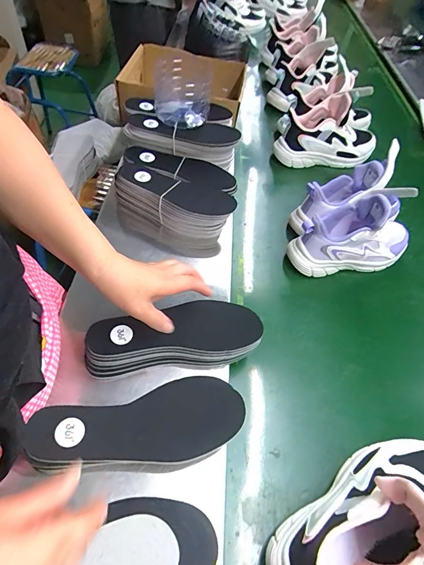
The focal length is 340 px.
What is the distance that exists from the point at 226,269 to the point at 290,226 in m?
0.167

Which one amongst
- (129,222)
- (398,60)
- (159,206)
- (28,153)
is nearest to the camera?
(28,153)

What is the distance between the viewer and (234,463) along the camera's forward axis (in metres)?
0.404

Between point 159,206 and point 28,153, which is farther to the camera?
point 159,206

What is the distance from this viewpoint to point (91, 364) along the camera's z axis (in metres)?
0.412

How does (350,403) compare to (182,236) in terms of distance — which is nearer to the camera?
(350,403)

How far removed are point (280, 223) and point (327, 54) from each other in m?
0.713

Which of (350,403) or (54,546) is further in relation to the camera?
(350,403)

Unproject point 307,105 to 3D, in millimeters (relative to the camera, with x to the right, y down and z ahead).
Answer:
(226, -416, 795)

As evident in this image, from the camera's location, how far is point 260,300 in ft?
1.873

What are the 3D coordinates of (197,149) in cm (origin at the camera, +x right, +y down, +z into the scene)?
(-2.6, -24.7, 63.0)

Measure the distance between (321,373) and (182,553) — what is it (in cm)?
29.1

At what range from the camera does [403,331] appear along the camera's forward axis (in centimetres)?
55.7

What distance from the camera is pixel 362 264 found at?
600 millimetres

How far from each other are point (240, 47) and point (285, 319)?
67.6 centimetres

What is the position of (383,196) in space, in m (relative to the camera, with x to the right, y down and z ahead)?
(0.271, -0.136, 0.533)

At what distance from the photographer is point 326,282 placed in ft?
1.973

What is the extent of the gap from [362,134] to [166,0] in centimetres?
88.3

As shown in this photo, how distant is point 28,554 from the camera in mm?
194

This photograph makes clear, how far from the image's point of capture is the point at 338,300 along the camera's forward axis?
0.587 metres

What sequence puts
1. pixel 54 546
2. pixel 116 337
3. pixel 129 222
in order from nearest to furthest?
pixel 54 546 → pixel 116 337 → pixel 129 222

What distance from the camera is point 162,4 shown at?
3.814 ft

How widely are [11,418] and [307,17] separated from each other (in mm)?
1344
